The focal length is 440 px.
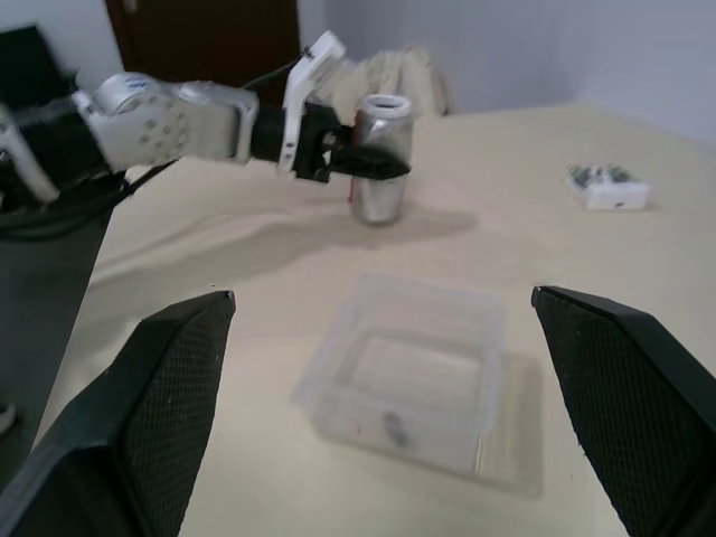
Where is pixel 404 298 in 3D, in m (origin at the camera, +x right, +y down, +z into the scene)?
(0.040, 0.024, 0.339)

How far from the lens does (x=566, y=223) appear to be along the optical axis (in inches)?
17.40

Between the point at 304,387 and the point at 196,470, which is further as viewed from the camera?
the point at 304,387

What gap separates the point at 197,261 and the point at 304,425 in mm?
206

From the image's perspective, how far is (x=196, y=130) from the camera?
32.1 cm

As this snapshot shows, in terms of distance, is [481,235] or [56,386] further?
[481,235]

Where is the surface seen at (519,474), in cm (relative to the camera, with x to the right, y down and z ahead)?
(8.4, 10.4, 21.9)

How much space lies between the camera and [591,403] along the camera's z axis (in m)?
0.079

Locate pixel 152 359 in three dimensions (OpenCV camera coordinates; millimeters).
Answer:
(-30, 14, 65)

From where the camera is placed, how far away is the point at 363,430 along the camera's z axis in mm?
240

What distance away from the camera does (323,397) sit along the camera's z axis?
0.854 ft

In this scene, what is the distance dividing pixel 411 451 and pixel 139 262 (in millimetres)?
291

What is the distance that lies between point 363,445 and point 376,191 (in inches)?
9.64

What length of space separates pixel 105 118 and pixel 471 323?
11.00 inches

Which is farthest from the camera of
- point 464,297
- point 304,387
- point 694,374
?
point 464,297

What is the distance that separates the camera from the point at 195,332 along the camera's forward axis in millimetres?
77

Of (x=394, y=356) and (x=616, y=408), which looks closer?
(x=616, y=408)

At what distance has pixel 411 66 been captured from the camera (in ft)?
4.216

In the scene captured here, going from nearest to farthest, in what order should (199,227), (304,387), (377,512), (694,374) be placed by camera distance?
(694,374) < (377,512) < (304,387) < (199,227)

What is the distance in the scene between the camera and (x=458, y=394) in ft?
0.852

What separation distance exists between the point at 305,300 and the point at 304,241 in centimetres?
9.2

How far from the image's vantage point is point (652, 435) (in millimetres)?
64

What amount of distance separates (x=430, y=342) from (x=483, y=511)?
113 millimetres
